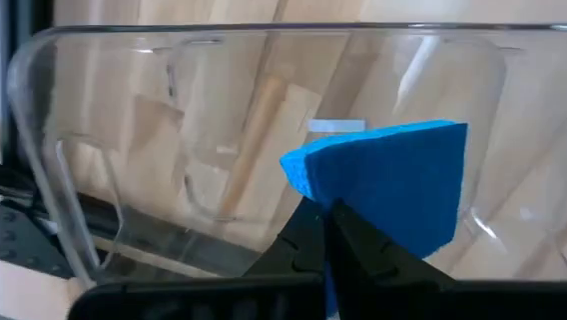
Prompt: Compare the depth of the blue sponge at pixel (391, 187) and the spot at (348, 214). Which is farther?
Response: the blue sponge at pixel (391, 187)

Prompt: distance camera the spot at (111, 168)
Use centimetres.
Response: 27.9cm

Prompt: How distant is the spot at (348, 214) from the blue sponge at pixel (391, 187)? Use centimetres.
Response: 3.0cm

